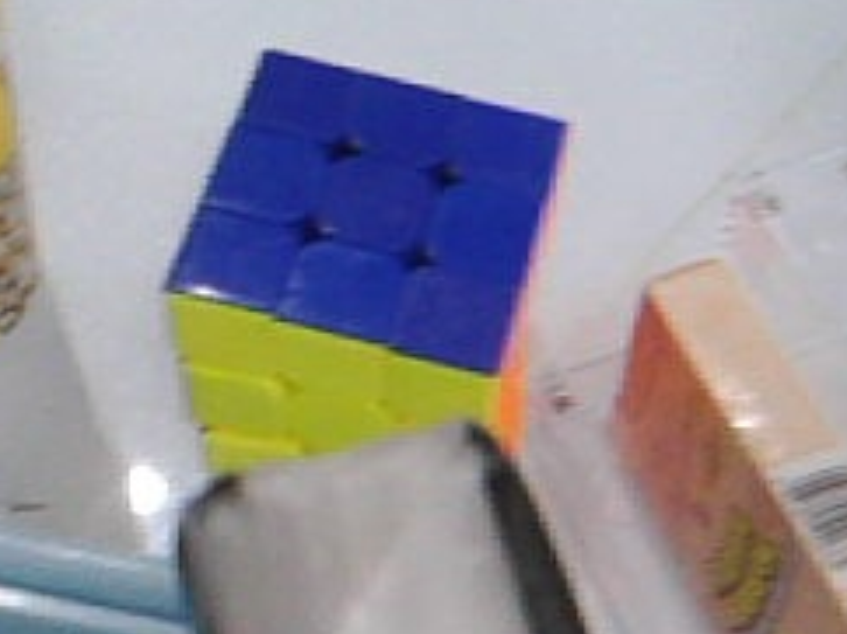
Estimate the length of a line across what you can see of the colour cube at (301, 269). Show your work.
Physical size ≈ 9.0 cm
Edge pixels: (178, 249), (523, 307)
Apparent size = √((523 − 178)² + (307 − 249)²) = 350 px
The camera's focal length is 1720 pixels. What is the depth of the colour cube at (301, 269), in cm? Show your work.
Distance from the camera = focal length × physical size / apparent size = 1720 × 9.0 / 350 = 44.2 cm
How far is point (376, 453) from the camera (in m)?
0.11
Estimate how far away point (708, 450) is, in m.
0.45
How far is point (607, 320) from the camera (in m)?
0.54
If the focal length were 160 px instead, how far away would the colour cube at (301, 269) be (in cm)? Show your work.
Distance from the camera = focal length × physical size / apparent size = 160 × 9.0 / 350 = 4.1 cm
